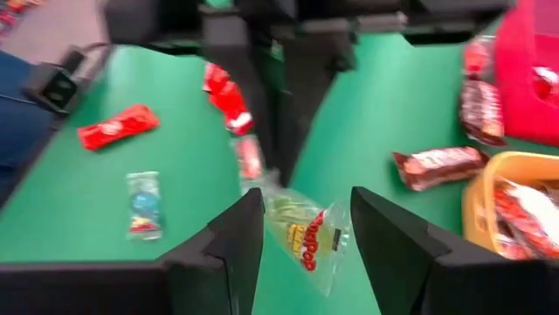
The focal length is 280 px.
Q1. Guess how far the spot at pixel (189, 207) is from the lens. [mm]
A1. 301

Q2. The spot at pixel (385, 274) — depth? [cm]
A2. 7.9

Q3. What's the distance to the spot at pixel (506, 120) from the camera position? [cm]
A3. 30.1

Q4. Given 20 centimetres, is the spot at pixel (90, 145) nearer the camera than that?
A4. nope

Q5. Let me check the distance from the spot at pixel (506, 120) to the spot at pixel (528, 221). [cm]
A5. 12.2

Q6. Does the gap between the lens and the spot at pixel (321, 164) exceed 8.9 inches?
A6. yep

